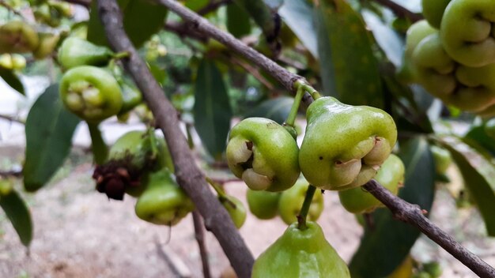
[request] State how much farther from the camera the green leaf located at (47, 138) is than the green fruit located at (345, 144). (in centimeters)
[reply] About 25.0 centimeters.
[request] I'd like the distance from the camera to the fruit stem located at (295, 104). (in centimeters)
[reply] The camera is 31.3 centimeters from the fruit stem located at (295, 104).
[request] For this image, determine the depth of the point at (128, 16). (in centimeters)
[reply] The point at (128, 16) sits about 55.8 centimeters away.
[request] please estimate depth for the point at (313, 45)
(in centimeters)
[reply] About 45.6 centimeters from the camera.
[request] How far into the scene is the point at (360, 56), counting from the camera? (in centimeters)
[reply] 43.3 centimeters.
[request] What is the distance between the camera and the point at (82, 109)? (in centimeters)
[reply] Its depth is about 41.8 centimeters.
